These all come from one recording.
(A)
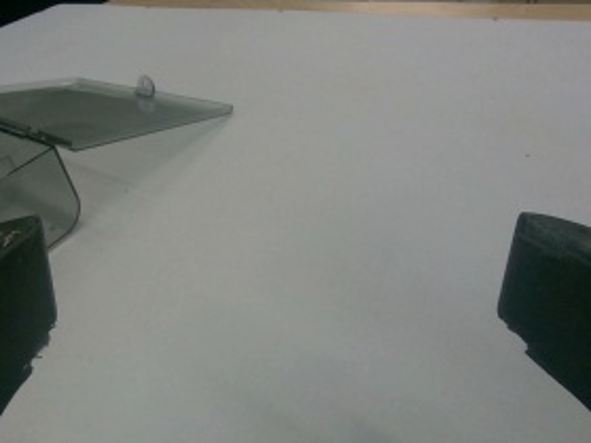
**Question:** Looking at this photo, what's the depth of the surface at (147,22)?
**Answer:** Roughly 20.1 inches

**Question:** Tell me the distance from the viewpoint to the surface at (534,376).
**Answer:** Roughly 5.8 inches

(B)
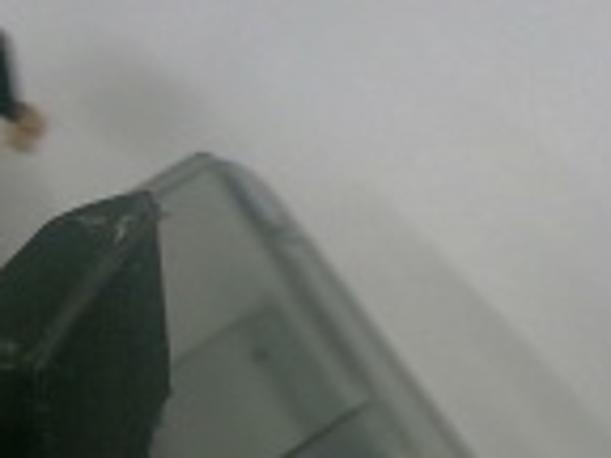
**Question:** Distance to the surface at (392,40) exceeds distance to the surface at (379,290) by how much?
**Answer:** Roughly 2.4 inches

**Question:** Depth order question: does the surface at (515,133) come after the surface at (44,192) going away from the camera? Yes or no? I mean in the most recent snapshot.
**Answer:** No

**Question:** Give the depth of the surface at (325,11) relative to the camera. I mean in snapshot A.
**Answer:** Roughly 18.1 inches

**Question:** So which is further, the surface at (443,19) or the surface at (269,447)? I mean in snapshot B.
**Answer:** The surface at (443,19)

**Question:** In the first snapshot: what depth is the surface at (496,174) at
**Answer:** Roughly 9.0 inches

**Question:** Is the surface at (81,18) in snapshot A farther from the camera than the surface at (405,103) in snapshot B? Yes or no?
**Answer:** Yes

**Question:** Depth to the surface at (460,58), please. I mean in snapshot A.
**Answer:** Roughly 13.2 inches

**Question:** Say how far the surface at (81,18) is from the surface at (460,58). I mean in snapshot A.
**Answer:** Roughly 18.8 inches

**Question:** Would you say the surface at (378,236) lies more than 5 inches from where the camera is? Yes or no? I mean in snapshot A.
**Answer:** Yes

